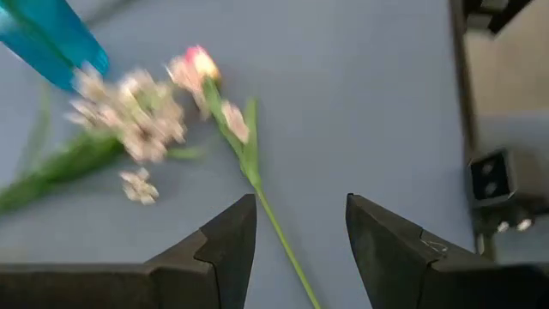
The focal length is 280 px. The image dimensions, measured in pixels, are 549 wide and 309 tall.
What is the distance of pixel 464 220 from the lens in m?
0.260

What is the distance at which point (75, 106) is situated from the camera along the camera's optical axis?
273 mm

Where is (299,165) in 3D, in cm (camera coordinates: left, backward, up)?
(-2.2, -27.1, -0.8)

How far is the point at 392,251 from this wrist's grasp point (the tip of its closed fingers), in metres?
0.043

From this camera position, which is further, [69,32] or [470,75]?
[470,75]

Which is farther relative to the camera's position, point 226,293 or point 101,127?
point 101,127

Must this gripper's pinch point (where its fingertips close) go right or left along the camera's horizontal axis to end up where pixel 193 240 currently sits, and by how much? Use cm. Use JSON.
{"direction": "left", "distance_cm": 3.0}

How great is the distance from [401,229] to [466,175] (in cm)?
25.4

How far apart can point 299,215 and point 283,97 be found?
12.5 centimetres

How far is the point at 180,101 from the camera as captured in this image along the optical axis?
288 millimetres

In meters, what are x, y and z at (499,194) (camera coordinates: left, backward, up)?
(-0.184, -0.227, -0.031)

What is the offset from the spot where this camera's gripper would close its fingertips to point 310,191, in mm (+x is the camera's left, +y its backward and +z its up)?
(-22, -153, -14)

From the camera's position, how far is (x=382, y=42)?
0.331 meters

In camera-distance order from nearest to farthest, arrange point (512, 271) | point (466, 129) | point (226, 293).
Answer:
point (512, 271), point (226, 293), point (466, 129)

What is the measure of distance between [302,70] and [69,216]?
268 mm

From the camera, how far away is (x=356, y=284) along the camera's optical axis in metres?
0.236

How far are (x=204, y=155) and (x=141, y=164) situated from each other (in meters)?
0.060

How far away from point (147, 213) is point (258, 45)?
0.215 metres

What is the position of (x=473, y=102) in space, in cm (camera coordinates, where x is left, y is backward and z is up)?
(-21.8, -30.6, 6.0)

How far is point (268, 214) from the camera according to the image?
25.2 cm

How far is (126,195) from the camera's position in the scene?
0.828 feet

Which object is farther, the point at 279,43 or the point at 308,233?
the point at 279,43

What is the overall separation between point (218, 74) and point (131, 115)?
0.101 metres

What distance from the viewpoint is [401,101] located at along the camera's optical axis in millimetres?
303

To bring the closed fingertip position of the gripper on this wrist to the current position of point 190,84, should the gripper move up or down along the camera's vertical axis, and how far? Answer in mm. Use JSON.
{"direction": "up", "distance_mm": 80}

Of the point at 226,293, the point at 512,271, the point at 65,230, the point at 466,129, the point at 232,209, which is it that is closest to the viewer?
the point at 512,271

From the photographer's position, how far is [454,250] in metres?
0.063
